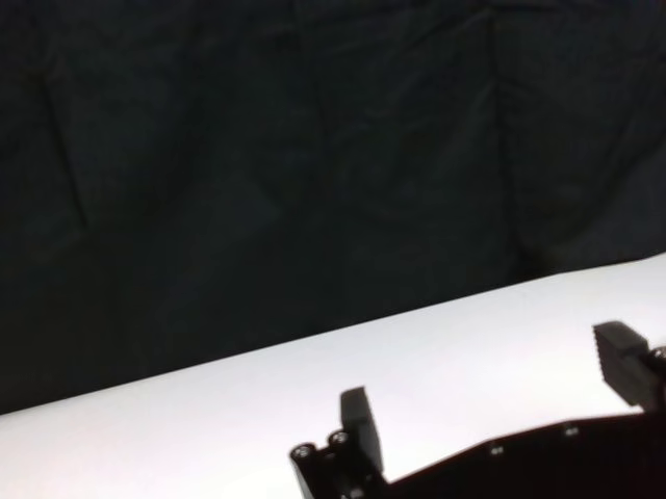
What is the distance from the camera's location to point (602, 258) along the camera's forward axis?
601 millimetres

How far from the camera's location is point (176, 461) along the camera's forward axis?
1.358 ft

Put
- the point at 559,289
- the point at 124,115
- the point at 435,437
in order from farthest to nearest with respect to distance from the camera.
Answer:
the point at 559,289 → the point at 124,115 → the point at 435,437

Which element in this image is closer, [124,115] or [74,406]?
[124,115]

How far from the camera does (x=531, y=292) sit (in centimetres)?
57.5

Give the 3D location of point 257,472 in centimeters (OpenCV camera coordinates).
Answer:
(-5.0, 12.7, 37.7)

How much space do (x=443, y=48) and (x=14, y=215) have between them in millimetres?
375

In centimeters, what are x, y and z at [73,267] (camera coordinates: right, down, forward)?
(-21.9, 0.5, 51.7)

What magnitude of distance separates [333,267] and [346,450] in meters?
0.41

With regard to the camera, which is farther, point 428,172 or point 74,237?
point 428,172

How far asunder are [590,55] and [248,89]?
29.9 cm

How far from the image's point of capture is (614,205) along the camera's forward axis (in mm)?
590

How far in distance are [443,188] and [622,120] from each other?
17.1 cm

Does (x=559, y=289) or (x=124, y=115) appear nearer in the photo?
(x=124, y=115)

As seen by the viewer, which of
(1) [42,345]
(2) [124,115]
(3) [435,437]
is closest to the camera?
(3) [435,437]

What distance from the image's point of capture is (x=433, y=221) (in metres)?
0.58

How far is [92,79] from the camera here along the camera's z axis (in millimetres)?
479

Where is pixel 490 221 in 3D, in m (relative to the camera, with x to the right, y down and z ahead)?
(0.143, -0.037, 0.596)

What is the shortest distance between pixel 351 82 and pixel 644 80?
0.869ft

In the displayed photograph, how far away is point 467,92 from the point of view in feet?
1.82

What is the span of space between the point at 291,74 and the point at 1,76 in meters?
0.21

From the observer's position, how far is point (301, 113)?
20.32 inches

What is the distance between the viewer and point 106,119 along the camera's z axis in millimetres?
489
